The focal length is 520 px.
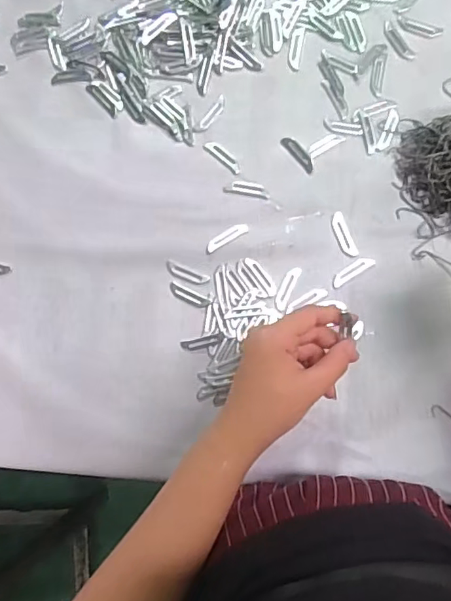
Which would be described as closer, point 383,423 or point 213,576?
point 213,576

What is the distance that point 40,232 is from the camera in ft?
1.56

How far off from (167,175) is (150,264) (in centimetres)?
8.3

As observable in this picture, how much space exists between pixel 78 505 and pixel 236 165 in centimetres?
94.1

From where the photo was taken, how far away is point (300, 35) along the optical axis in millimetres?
484

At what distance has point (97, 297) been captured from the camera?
0.47 meters

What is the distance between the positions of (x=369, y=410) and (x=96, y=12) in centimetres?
45.1

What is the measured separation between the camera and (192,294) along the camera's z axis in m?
0.46

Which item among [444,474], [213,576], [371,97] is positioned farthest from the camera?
[371,97]

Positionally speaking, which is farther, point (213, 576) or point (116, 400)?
point (116, 400)

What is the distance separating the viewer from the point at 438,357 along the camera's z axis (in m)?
0.45

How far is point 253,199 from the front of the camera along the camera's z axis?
18.44 inches

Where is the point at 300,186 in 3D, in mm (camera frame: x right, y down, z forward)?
(68, -103, 467)

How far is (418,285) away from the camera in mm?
454

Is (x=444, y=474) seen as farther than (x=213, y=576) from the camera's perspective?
Yes

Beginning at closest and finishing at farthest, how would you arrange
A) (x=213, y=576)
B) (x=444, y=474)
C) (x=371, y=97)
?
(x=213, y=576) < (x=444, y=474) < (x=371, y=97)

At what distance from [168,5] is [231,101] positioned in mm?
108

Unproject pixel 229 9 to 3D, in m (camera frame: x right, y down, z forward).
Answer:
(0.004, -0.268, 0.480)

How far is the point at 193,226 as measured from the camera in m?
0.47

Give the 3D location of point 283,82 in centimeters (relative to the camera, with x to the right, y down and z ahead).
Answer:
(5.3, -20.2, 48.1)

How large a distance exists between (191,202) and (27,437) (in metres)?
0.25

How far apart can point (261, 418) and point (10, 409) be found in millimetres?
238

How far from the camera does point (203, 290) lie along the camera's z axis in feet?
1.51
